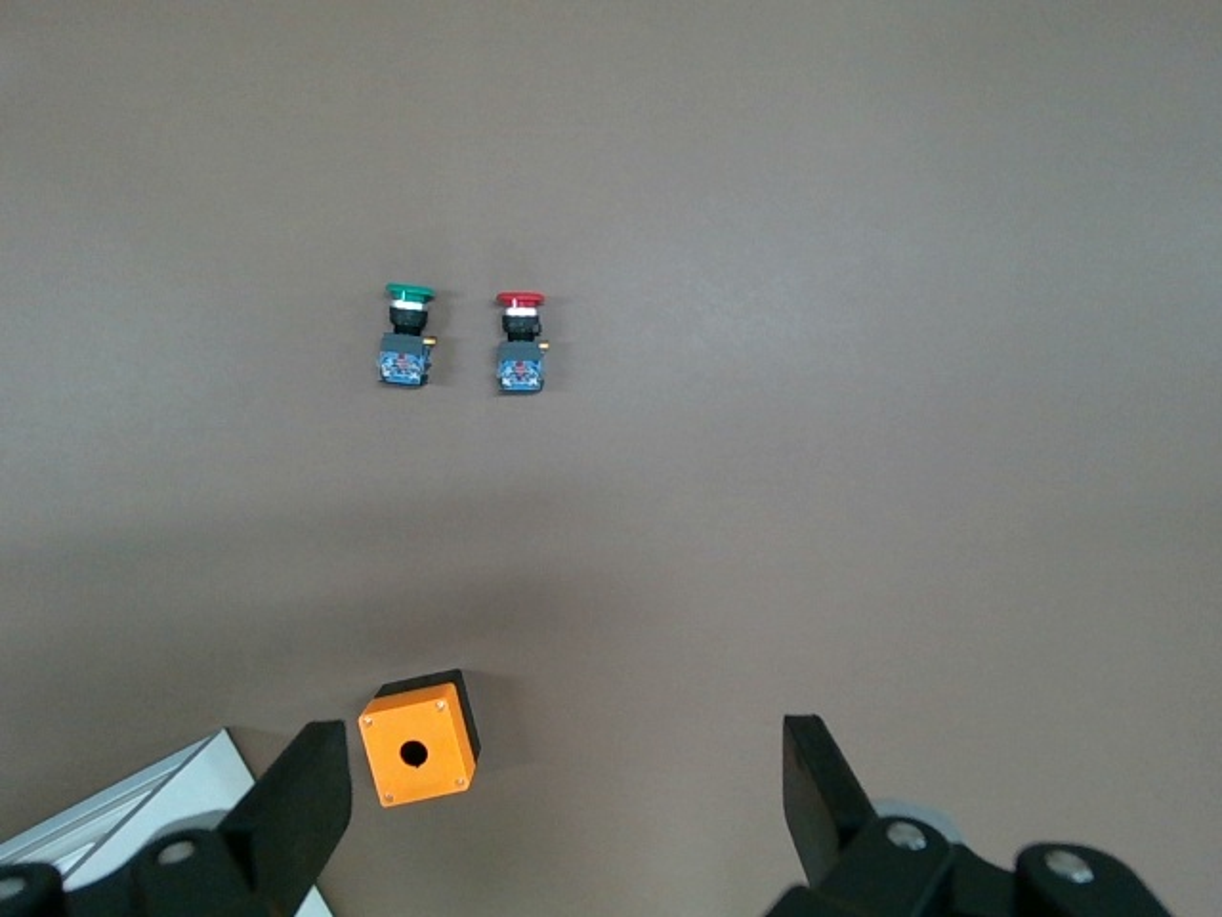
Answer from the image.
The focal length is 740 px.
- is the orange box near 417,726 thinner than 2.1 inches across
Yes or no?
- No
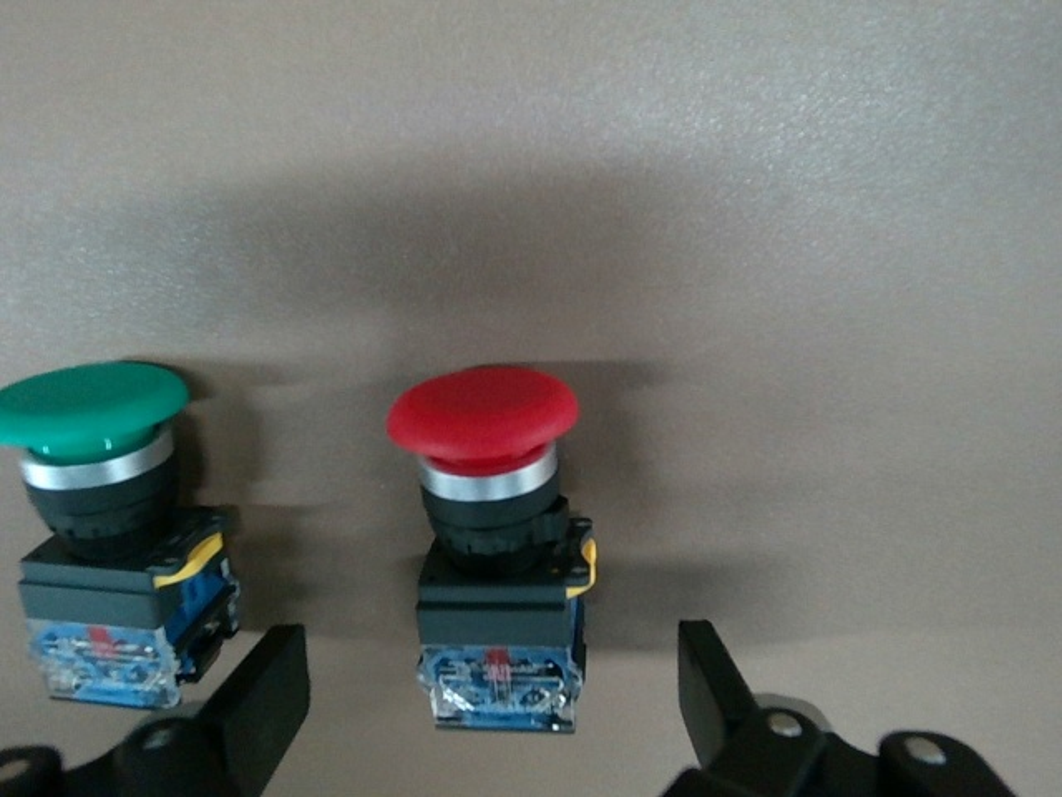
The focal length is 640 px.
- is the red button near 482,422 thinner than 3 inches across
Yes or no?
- Yes
